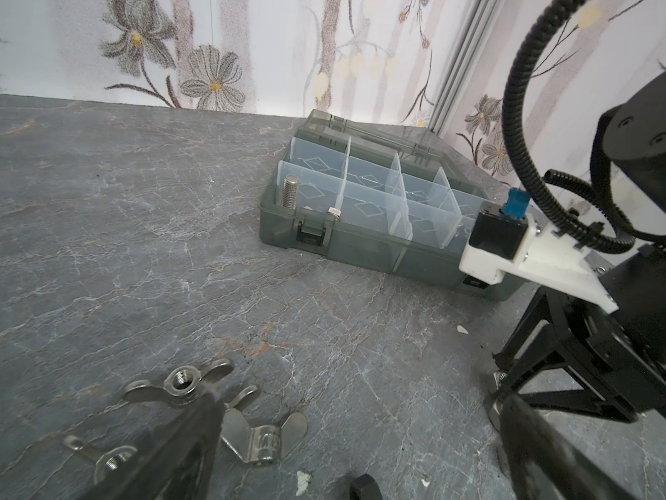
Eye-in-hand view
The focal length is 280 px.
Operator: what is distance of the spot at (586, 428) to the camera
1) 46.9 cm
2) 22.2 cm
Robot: 2)
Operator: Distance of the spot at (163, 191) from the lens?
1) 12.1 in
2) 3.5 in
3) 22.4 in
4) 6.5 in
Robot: 1)
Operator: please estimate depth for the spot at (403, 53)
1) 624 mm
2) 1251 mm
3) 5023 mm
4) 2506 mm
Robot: 1)
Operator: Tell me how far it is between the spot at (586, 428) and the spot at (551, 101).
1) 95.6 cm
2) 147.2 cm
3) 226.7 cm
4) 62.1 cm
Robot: 4)
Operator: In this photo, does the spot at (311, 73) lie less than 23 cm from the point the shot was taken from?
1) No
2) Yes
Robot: 1)
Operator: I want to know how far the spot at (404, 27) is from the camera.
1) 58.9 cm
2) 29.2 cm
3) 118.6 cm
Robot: 1)
